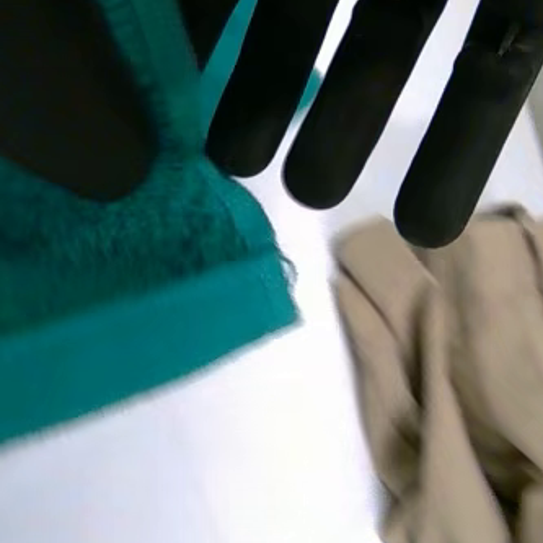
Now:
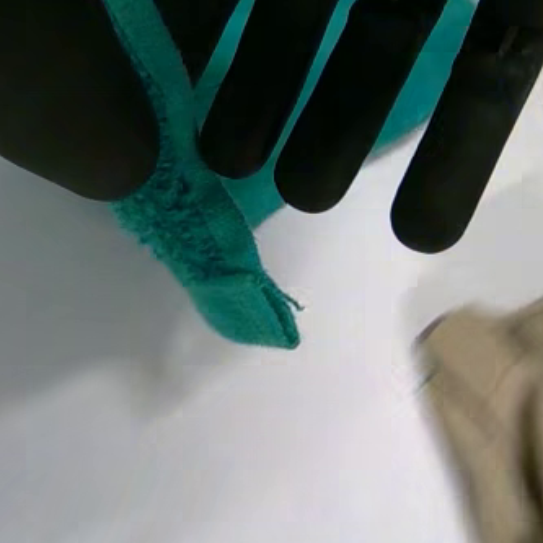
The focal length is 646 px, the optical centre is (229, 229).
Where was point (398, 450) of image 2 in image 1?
[305, 332]
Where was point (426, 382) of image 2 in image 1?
[336, 278]
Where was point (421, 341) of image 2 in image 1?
[336, 243]
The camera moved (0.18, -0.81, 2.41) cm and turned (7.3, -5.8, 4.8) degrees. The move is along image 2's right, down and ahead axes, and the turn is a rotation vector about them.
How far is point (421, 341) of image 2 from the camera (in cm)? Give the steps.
Match in image 1: (336, 243)
Lens distortion: small
Without the rotation = (336, 243) rotated by (-7.3, 5.8, -4.8) degrees = (410, 315)
Shift in y = 315 - 341 = -26 px
Pixels from centre = 315 - 229 = 86 px
Depth = (focal length × move down - pixels from centre × move ahead) / shift = (646 × (-0.81) - 86 × 2.41) / (-26) = (-523.26 - 207.26) / (-26) = -730.52 / (-26) = 28.1 cm
